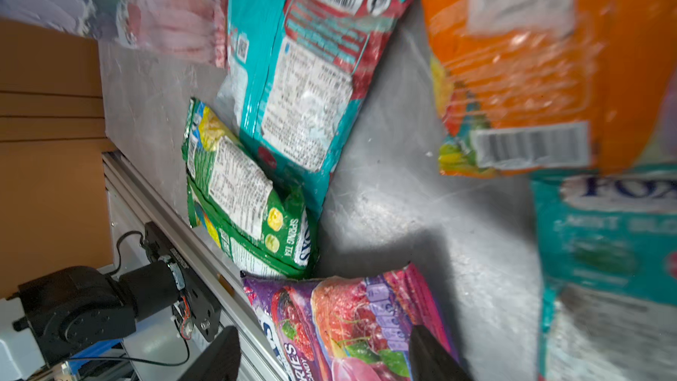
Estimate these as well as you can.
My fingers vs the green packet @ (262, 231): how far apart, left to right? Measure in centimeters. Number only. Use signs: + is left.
+4.2
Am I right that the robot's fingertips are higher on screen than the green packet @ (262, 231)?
No.
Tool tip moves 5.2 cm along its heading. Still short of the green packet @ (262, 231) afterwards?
Yes.
